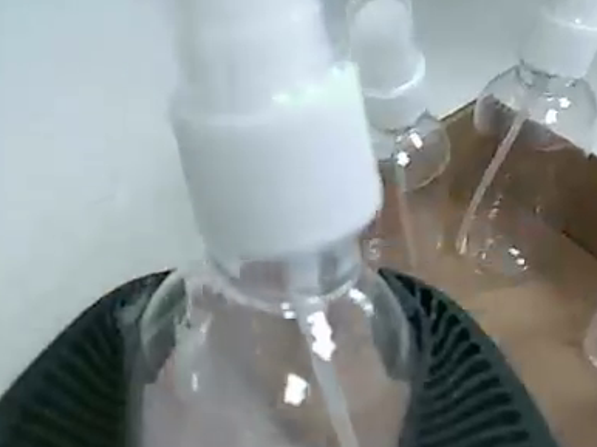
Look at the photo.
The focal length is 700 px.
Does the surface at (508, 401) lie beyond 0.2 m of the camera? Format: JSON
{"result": false}
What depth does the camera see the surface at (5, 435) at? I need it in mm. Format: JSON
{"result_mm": 89}
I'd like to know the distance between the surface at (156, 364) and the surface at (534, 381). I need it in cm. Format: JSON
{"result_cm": 21.5}
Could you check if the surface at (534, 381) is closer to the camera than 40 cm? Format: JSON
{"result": true}
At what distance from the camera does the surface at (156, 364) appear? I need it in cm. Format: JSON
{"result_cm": 10.7}
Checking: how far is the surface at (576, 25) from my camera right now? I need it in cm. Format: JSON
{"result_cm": 21.6}
